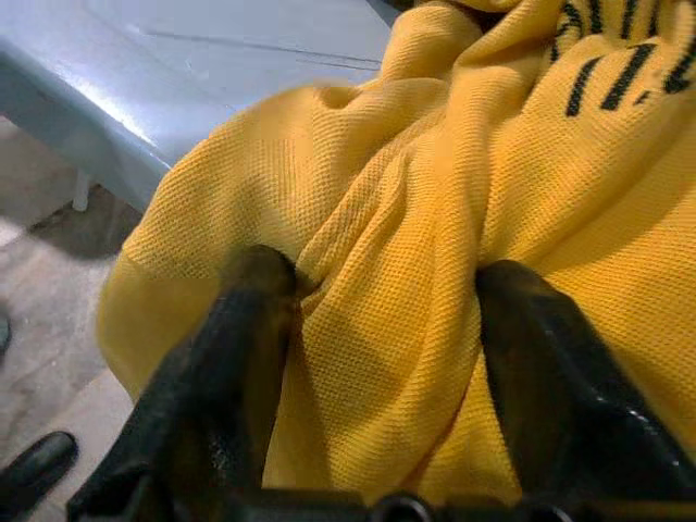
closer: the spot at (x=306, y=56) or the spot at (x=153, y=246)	the spot at (x=153, y=246)
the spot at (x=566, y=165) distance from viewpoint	9.2cm
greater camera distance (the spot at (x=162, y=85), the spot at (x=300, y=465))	the spot at (x=162, y=85)
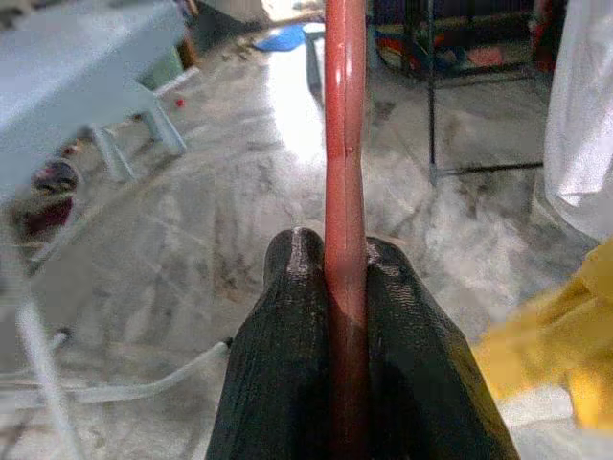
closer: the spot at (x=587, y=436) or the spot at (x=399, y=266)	the spot at (x=399, y=266)
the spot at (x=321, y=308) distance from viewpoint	6.7cm
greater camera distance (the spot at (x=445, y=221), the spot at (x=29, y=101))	the spot at (x=445, y=221)
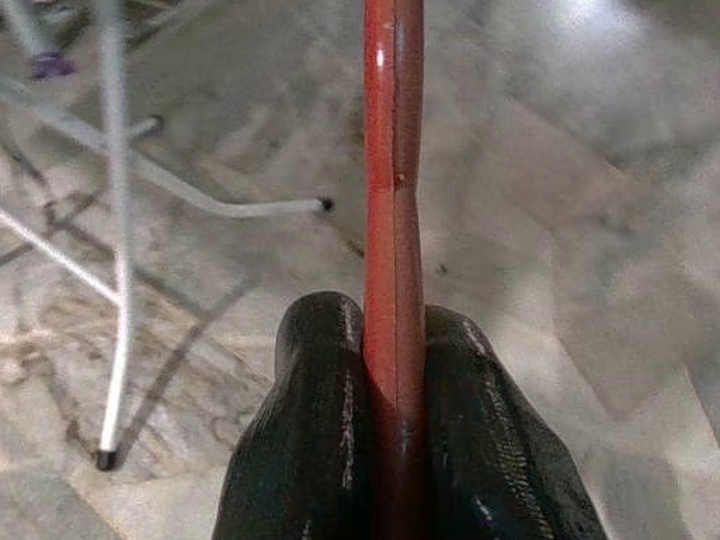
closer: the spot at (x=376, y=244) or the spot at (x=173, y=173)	the spot at (x=376, y=244)
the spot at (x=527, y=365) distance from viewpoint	88.5cm
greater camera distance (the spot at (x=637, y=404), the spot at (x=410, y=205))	the spot at (x=637, y=404)
